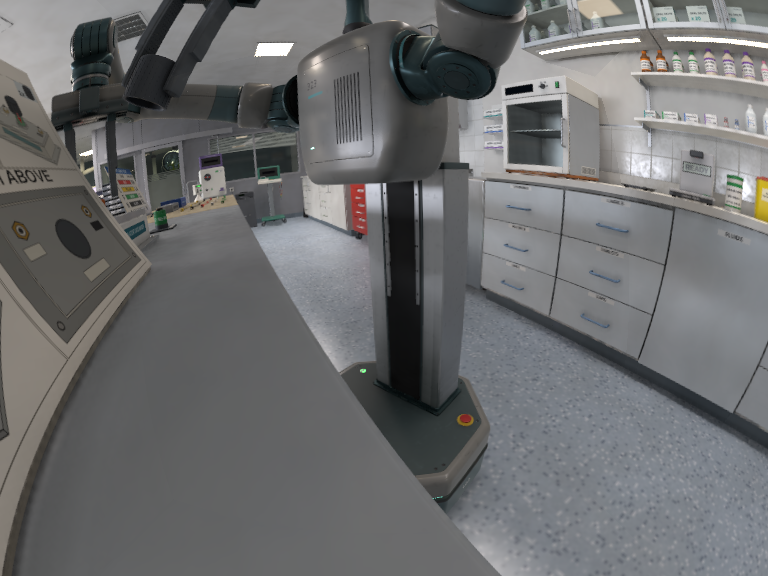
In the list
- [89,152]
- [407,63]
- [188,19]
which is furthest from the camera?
[89,152]

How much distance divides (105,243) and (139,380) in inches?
7.04

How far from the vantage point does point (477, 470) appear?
0.838 metres

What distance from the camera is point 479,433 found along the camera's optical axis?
764 millimetres

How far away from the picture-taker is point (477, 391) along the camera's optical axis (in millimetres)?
1290

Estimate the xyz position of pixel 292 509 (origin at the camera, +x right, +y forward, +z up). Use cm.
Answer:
(-2.2, 6.0, -5.4)

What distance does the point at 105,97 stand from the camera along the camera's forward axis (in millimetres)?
262

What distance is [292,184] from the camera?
6.371 metres

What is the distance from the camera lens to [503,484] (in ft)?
2.726

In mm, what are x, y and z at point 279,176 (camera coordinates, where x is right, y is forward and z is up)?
(-2108, 5790, 2249)

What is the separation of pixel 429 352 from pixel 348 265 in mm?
2366

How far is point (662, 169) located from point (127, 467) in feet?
7.471

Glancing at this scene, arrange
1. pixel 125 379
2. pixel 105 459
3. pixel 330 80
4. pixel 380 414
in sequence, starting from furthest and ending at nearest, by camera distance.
pixel 380 414, pixel 330 80, pixel 125 379, pixel 105 459

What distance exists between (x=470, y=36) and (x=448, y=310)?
59.1cm

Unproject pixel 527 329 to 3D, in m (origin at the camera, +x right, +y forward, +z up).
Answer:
(0.873, 1.753, -0.252)

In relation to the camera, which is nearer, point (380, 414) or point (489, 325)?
point (380, 414)

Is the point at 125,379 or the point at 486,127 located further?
the point at 486,127

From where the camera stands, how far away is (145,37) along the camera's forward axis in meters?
0.183

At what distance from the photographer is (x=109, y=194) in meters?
2.696

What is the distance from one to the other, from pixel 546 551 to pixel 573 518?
0.149 m

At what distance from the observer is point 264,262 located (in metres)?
0.261

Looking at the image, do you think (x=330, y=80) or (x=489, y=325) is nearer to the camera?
(x=330, y=80)

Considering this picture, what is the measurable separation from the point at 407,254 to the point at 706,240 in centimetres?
124.5
